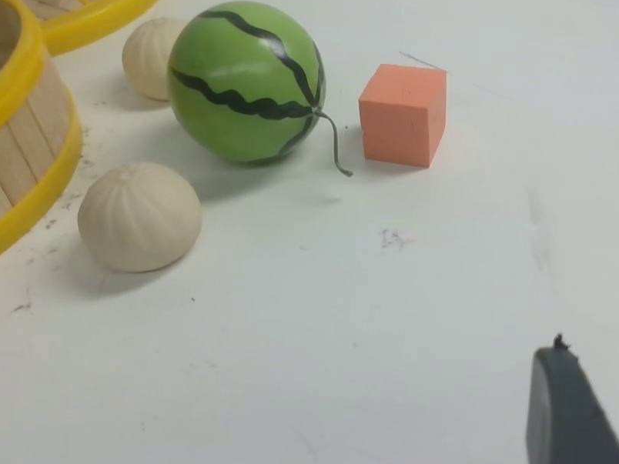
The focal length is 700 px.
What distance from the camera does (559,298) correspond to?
27.3 cm

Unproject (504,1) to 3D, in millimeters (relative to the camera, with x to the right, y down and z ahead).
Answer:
(127, -150, 449)

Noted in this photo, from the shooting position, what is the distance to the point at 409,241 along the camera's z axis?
1.010 ft

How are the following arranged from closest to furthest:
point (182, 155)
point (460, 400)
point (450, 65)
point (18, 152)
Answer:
point (460, 400) → point (18, 152) → point (182, 155) → point (450, 65)

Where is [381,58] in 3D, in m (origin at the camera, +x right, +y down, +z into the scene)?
(0.044, -0.105, 0.421)

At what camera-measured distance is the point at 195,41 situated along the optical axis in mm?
319

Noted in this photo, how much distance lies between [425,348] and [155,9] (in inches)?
13.96

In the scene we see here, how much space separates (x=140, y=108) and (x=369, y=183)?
15.8 centimetres

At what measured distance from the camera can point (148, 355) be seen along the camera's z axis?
0.933 feet

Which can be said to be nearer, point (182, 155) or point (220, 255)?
point (220, 255)

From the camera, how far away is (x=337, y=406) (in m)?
0.254

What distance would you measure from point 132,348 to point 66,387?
2.8cm

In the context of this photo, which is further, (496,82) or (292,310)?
(496,82)

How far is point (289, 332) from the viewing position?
0.924 feet

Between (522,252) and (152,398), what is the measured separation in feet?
0.529

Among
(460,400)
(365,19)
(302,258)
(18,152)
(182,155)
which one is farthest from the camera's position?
(365,19)

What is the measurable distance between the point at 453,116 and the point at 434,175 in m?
0.050

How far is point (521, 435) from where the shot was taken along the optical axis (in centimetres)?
23.4

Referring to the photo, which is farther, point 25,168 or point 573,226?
point 25,168

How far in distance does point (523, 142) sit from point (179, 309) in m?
0.185

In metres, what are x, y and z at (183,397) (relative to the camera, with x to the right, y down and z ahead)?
(-0.047, 0.062, 0.267)

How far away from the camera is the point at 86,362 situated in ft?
0.940

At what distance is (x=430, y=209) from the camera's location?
32.0cm
